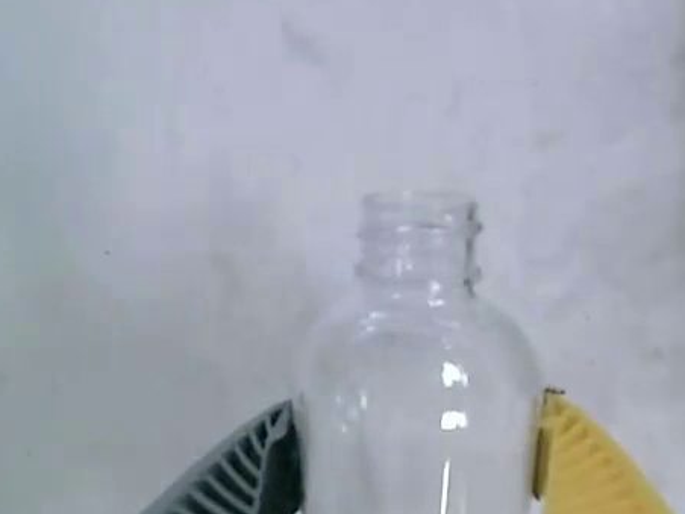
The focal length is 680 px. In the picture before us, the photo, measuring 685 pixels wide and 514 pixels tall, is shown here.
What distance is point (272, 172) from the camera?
224mm

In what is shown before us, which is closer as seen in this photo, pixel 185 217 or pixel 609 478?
pixel 609 478

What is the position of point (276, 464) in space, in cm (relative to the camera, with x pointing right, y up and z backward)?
(-1.1, -3.4, -10.9)

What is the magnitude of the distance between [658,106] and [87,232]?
185 mm

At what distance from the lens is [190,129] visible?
23.2 cm

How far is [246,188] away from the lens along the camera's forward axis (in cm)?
22.3

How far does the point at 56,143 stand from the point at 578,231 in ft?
0.562

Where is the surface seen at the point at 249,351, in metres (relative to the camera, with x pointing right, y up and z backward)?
(-0.028, -0.029, -0.209)

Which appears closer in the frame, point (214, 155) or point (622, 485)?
point (622, 485)

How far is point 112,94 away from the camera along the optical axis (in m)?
0.239

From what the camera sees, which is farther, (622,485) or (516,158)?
(516,158)

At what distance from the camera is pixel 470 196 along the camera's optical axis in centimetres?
21.2

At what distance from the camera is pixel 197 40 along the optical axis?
0.788ft

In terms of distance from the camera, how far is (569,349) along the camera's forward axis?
0.195 meters

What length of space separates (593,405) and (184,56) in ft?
0.568

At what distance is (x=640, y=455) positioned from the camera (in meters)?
0.185

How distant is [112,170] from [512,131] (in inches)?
5.12

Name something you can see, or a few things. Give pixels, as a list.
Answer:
- held bottle [417, 346]
